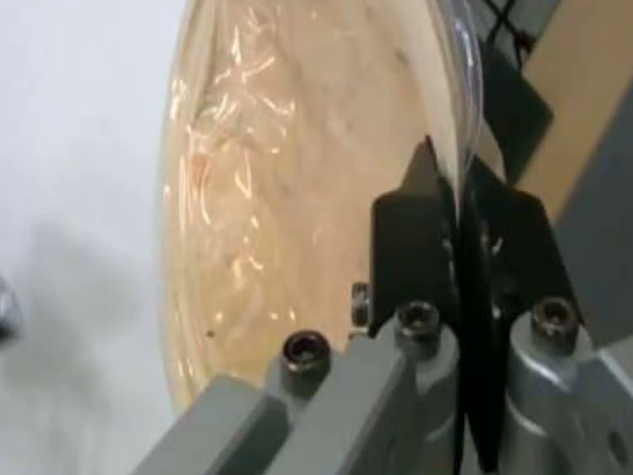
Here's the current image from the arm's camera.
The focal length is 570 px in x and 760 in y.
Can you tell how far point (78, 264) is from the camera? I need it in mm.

Roughly 711 mm.

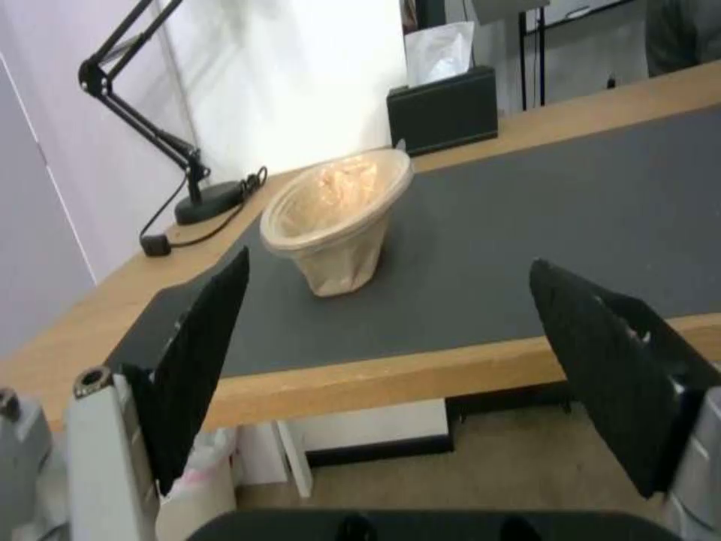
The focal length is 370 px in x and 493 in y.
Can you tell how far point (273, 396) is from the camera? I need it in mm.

Roughly 292 mm.

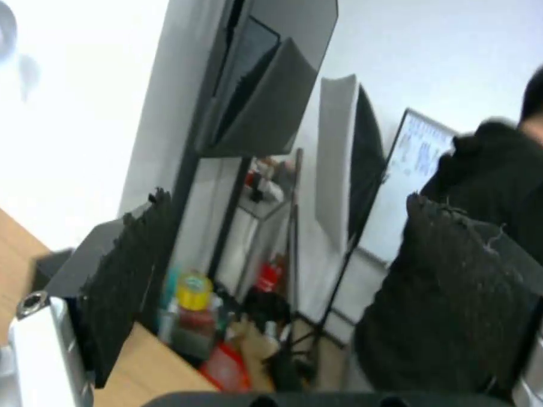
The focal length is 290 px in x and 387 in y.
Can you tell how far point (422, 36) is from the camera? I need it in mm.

Roughly 2279 mm.

